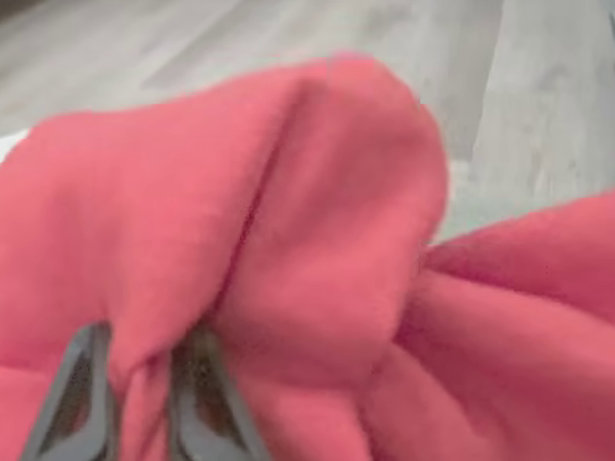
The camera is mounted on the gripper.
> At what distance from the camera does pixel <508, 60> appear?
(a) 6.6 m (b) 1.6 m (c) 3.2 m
b
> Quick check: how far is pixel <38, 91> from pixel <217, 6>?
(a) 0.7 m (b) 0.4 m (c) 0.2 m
a
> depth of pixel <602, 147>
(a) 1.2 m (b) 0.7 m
a
